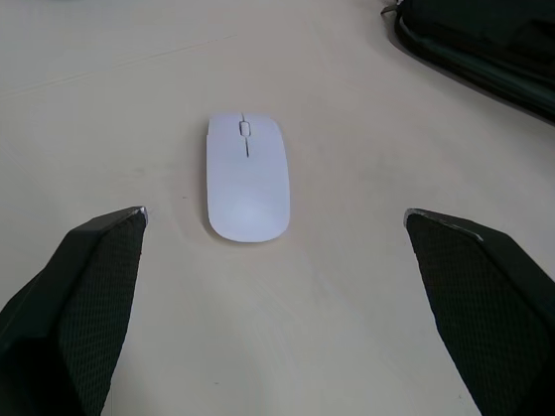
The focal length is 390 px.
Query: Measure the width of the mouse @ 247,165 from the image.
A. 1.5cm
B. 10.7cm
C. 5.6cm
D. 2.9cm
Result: C.
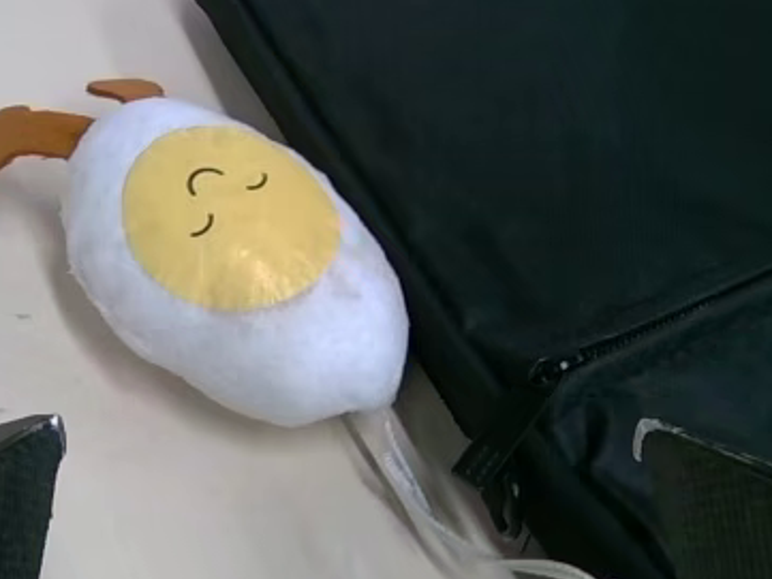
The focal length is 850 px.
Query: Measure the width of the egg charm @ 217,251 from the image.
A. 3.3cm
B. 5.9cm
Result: B.
